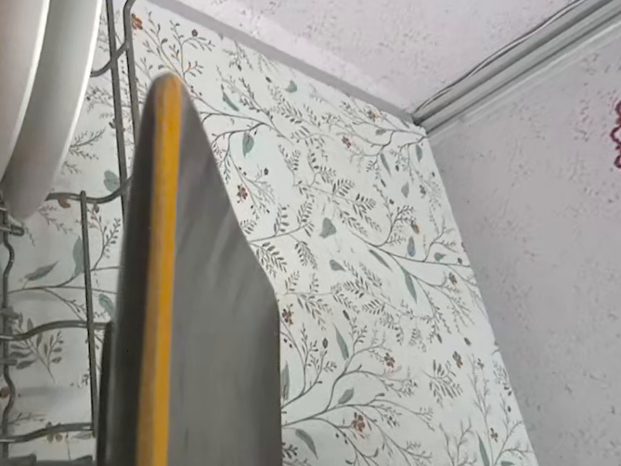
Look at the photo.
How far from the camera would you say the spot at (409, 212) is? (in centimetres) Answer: About 81.6 centimetres.
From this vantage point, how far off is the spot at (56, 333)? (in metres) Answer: Roughly 0.379 metres.
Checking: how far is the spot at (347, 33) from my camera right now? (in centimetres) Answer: 82.1 centimetres from the camera.
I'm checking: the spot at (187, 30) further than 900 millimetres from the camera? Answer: nope
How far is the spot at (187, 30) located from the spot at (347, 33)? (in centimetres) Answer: Approximately 25.8 centimetres.
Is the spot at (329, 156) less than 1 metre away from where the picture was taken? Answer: yep
